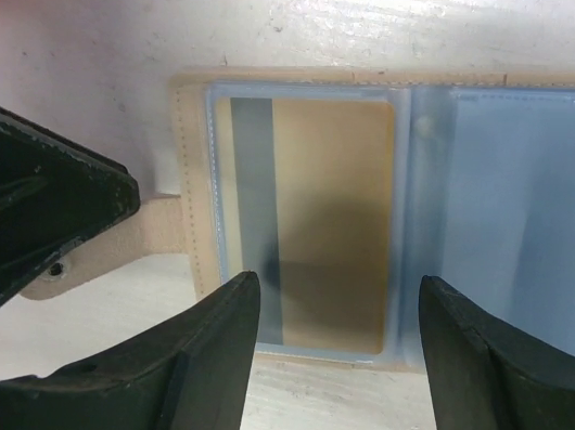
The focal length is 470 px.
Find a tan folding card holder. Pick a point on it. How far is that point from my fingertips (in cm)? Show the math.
Where the fingertips would meet: pixel (337, 283), depth ~ 14.9 cm
Tan folding card holder: pixel (505, 182), depth ~ 14.1 cm
Forward = object depth - fingertip depth = 14.1 - 14.9 = -0.8 cm
Right of the fingertips ~ 5.1 cm
Down from the fingertips ~ -3.1 cm
Straight-line distance = sqrt(forward**2 + right**2 + down**2) = sqrt((-0.8)**2 + 5.1**2 + (-3.1)**2) = 6.0 cm
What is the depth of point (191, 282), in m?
0.176
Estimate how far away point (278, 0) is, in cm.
13.7
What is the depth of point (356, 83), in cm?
14.1
